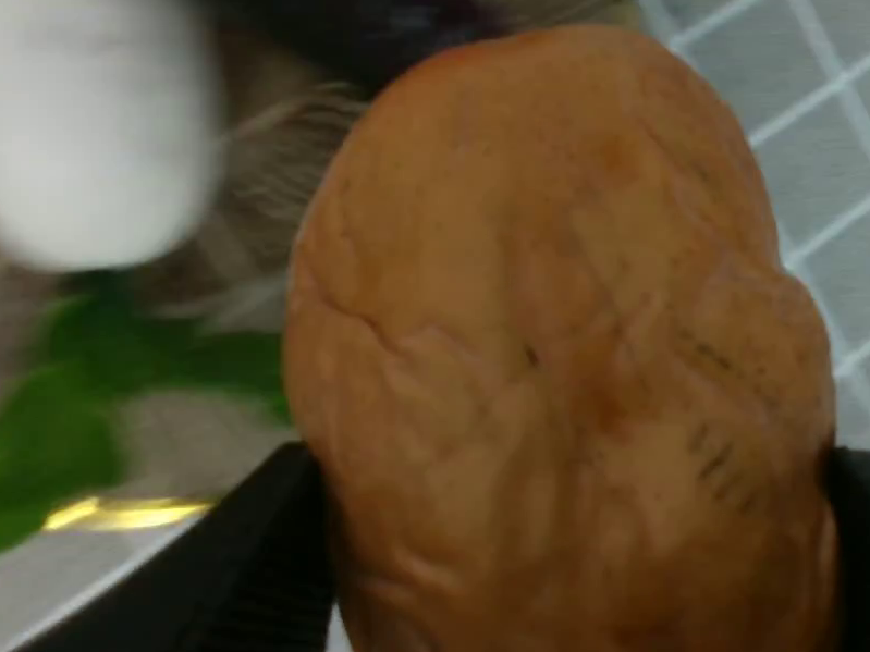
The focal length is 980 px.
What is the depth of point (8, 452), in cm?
20.4
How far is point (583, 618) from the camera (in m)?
0.09
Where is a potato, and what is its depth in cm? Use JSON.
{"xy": [553, 352], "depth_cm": 9.3}
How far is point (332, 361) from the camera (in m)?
0.10
